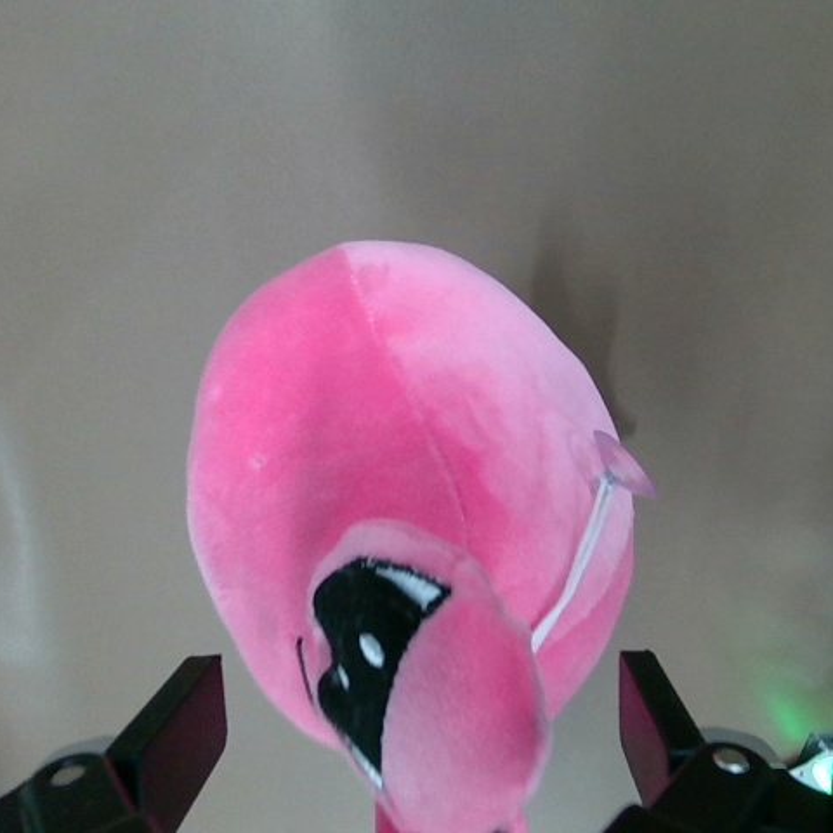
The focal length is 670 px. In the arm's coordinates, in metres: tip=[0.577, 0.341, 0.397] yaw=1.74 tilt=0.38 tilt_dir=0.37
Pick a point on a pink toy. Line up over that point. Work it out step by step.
Pink toy: pixel (410, 516)
Going straight down, the gripper lands at: (421, 657)
Error right in the picture ~ -0.002 m
Error up in the picture ~ 0.002 m
Picture right, in the arm's axes = (cos(yaw), sin(yaw)) = (cos(1.74), sin(1.74)) = (-0.168, 0.986)
Picture up, in the arm's axes = (-sin(yaw), cos(yaw)) = (-0.986, -0.168)
Move = error right * picture right + error up * picture up = -0.002 * (-0.168, 0.986) + 0.002 * (-0.986, -0.168) = (-0.002, -0.002) m
New position = tip + move = (0.577, 0.341) + (-0.002, -0.002) = (0.575, 0.339) m
Length of the move = sqrt((-0.002)**2 + (-0.002)**2) = 0.003 m
Lined up before moving (within 0.02 m)? 0.003 < 0.02, so yes
